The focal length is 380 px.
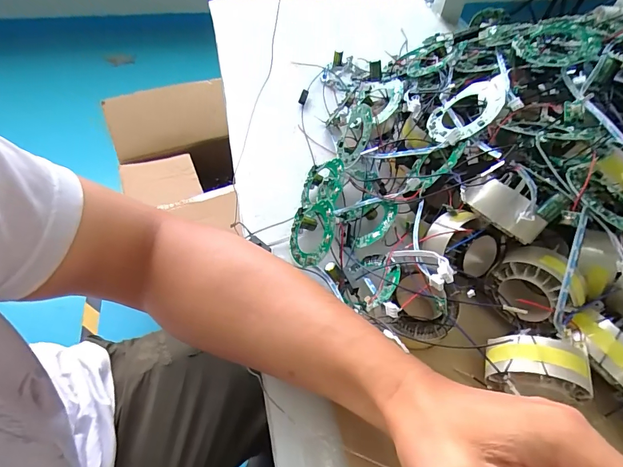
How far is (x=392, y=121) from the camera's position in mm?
407

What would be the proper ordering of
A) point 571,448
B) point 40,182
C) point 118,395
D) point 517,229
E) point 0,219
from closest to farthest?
1. point 571,448
2. point 0,219
3. point 40,182
4. point 517,229
5. point 118,395

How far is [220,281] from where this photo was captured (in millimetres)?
278

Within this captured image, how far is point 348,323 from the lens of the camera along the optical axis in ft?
0.81

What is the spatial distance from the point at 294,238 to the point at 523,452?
0.25 meters

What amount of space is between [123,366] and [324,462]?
306 mm

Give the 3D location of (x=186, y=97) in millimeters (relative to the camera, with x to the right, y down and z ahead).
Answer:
(-385, -417, 1156)

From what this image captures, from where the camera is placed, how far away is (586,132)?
0.31m

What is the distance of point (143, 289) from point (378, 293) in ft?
0.62

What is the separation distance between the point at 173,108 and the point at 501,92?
1.08m

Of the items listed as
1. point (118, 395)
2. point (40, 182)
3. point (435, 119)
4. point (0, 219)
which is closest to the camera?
point (0, 219)

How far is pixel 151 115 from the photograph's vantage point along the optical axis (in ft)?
3.90

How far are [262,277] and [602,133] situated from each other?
0.972ft

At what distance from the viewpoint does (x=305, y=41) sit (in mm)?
876

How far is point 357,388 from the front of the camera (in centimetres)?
22.4

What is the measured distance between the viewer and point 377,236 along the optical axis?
0.34m

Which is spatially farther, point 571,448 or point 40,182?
point 40,182

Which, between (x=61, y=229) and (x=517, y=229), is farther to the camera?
(x=517, y=229)

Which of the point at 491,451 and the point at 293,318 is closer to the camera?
the point at 491,451

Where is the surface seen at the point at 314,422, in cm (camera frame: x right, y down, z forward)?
(0.3, 14.4, 28.7)

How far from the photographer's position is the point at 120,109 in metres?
1.19

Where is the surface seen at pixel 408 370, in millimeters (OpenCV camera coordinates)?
(57, 80, 220)

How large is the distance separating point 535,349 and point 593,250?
4.88 inches
